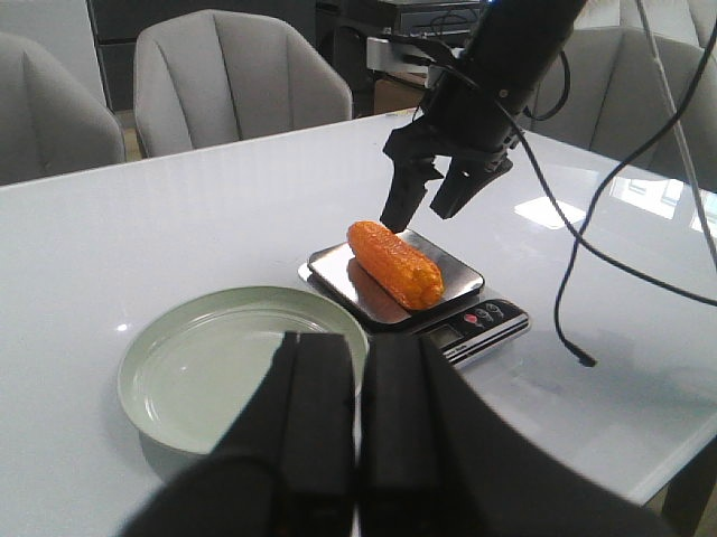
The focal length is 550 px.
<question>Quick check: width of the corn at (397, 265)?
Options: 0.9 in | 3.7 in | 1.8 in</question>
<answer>1.8 in</answer>
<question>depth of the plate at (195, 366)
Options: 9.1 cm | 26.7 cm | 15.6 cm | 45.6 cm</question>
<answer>45.6 cm</answer>
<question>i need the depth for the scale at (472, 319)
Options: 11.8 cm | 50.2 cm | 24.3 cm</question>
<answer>50.2 cm</answer>
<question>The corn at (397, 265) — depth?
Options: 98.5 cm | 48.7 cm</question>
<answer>48.7 cm</answer>
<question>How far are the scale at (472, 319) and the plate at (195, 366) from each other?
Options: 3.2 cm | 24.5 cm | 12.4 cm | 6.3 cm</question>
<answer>24.5 cm</answer>
